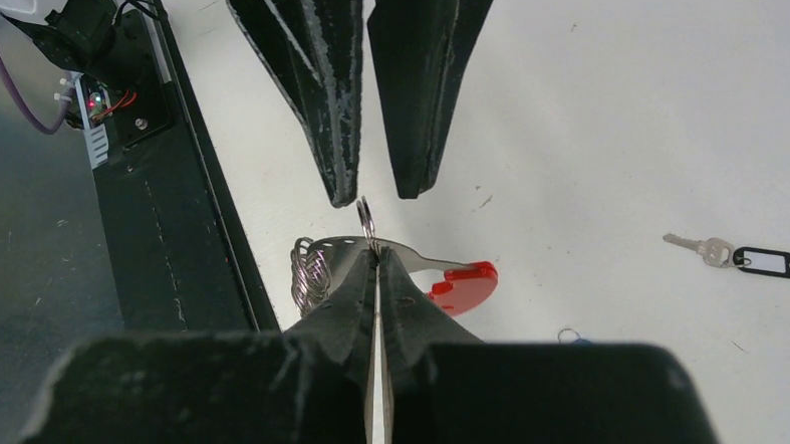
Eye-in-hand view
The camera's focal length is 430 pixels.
**Question:** If I drag the dark tag at pixel (749, 257) straight toward the black base rail at pixel (157, 213), which way does it move in the image, right or left?
**Answer:** left

**Question:** Would pushing the black base rail at pixel (157, 213) to the left, as seen from the camera, move it toward the dark tag at pixel (749, 257)?
**Answer:** no

